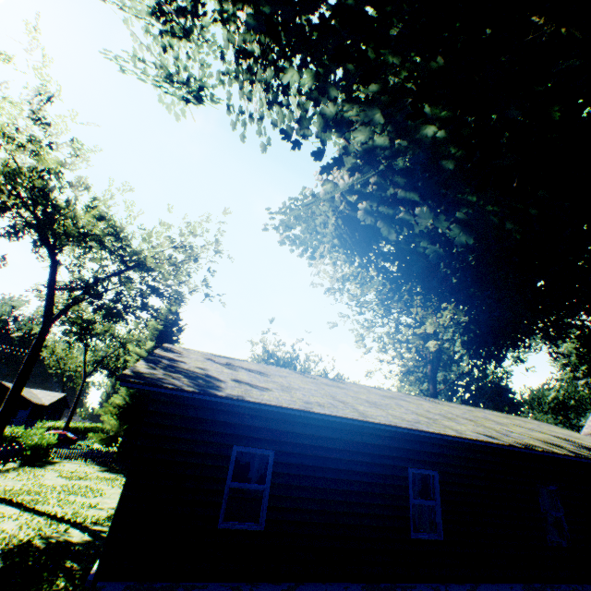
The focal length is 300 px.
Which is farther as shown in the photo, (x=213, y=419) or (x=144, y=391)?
(x=144, y=391)

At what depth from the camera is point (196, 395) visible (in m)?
6.07

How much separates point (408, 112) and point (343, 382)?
11.5m

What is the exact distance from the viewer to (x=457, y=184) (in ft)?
22.4

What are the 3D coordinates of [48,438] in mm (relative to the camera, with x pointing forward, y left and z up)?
(24516, 20494, -11836)

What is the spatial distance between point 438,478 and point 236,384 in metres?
6.44

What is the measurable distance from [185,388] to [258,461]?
40.4 ft

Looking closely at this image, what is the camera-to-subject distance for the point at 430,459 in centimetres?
869

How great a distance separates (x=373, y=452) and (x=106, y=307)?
17.3 metres

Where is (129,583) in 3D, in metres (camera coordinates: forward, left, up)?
(5.54, 3.10, -5.39)

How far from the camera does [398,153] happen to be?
4211 mm

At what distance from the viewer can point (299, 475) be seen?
7.30 m

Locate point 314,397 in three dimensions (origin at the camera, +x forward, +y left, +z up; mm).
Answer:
(8281, -531, -2860)

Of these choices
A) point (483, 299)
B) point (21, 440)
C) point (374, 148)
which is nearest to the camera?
point (374, 148)

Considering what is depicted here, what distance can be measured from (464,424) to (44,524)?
15.5 meters

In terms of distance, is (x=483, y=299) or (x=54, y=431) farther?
(x=54, y=431)

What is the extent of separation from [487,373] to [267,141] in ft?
298

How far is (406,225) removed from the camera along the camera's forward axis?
8.05 m

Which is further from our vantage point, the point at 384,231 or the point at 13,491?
the point at 13,491

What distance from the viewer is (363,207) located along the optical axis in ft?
28.2

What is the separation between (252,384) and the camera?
8.03 meters

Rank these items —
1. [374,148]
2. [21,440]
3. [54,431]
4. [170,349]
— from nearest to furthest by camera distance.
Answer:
[374,148] → [170,349] → [21,440] → [54,431]

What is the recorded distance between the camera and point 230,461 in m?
6.89
